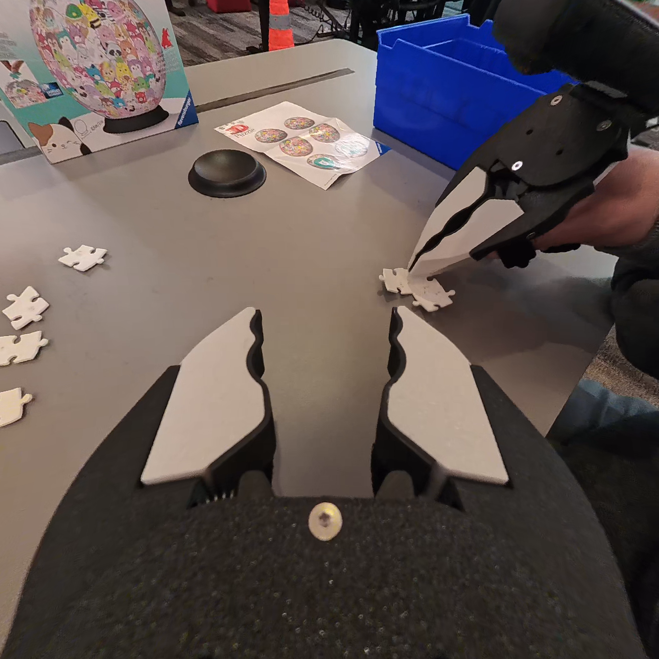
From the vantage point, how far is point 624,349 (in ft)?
0.800

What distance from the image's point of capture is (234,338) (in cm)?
10.2

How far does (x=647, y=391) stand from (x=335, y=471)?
137.6cm

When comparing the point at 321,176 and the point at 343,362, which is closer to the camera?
the point at 343,362

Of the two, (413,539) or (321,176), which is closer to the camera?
(413,539)

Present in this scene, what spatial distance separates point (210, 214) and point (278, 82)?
0.380 m

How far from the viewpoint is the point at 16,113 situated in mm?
283

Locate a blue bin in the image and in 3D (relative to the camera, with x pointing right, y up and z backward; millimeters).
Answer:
(446, 85), at (135, 282, -320)

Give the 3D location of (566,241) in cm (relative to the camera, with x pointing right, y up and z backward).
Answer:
(17.9, 6.7, -20.9)

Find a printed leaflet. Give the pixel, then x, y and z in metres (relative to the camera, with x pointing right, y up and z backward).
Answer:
[299,142], at (-0.041, 0.259, -0.384)

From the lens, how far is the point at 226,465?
63mm

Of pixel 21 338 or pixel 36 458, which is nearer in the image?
pixel 36 458

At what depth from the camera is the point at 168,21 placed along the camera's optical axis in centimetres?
31.7

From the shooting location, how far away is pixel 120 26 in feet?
0.965

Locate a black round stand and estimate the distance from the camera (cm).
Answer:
[227,173], 31.9 cm

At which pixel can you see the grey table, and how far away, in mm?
(313, 231), 294 mm

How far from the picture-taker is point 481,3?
144.5 cm

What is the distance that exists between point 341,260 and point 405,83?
0.271 metres

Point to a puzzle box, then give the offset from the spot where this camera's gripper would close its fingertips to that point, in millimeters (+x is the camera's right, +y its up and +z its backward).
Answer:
(96,71), offset (-254, 273, -160)

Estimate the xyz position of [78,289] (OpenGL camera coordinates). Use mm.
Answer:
(-215, 34, -236)

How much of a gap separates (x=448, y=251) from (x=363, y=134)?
307 millimetres

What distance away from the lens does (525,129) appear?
189mm
